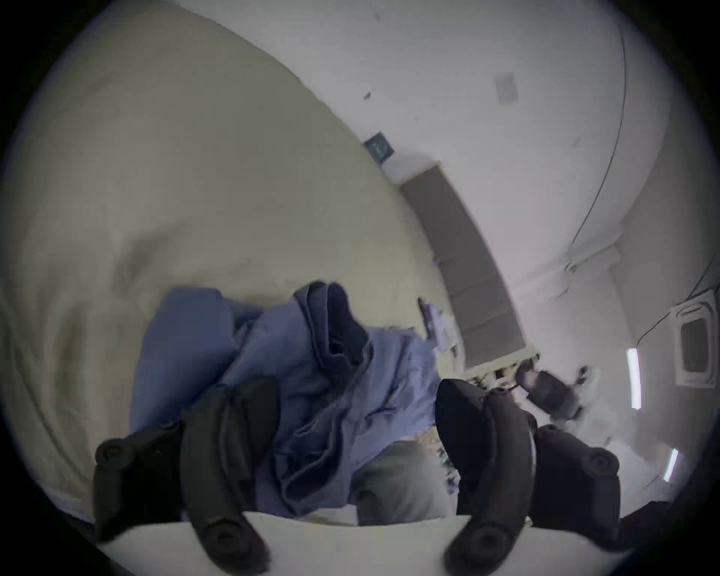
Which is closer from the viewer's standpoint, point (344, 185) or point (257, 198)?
point (257, 198)

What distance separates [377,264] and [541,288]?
516.5 cm

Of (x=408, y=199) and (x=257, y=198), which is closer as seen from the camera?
(x=257, y=198)

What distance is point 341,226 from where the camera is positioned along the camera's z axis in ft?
1.095

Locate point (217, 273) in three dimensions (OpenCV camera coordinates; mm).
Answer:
(-101, -11, 129)

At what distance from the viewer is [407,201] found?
115.3 centimetres

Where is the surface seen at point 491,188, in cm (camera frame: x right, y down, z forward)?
(110.7, -84.7, 145.3)

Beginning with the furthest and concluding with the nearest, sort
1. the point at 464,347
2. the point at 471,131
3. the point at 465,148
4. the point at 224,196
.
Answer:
1. the point at 465,148
2. the point at 471,131
3. the point at 464,347
4. the point at 224,196

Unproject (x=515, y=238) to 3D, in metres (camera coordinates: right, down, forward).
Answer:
(2.007, -0.650, 2.234)

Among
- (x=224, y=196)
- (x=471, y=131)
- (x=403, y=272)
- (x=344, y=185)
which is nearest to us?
(x=224, y=196)

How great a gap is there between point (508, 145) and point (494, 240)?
1.350m

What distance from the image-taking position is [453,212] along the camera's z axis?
99.5 centimetres

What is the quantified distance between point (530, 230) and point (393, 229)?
263.9 centimetres

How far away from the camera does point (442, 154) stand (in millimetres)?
1141

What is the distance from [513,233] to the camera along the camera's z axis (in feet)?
6.956

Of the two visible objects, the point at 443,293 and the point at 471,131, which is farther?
the point at 471,131

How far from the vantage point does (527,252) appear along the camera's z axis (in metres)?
2.689

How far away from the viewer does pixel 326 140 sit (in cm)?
44.7

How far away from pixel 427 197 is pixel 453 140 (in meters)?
0.470

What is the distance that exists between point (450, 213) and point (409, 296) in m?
0.710

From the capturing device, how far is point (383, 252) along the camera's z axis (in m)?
0.471

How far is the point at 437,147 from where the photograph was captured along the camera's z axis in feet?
3.571

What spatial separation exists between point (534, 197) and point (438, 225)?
161.1cm
